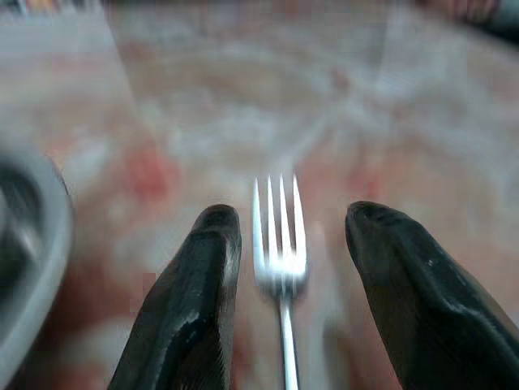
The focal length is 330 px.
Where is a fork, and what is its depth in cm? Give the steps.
Position in the image: (280, 272)
Edge pixels: (257, 284), (305, 282)
Size in pixels = √((305 − 257)² + (284 − 282)²) = 48 px
True size ≈ 1.9 cm
Distance from the camera = focal length × true size / size in pixels = 330 × 1.9 / 48 = 13.1 cm
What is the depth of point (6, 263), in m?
0.10
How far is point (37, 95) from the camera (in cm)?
29.3
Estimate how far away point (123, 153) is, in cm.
21.2
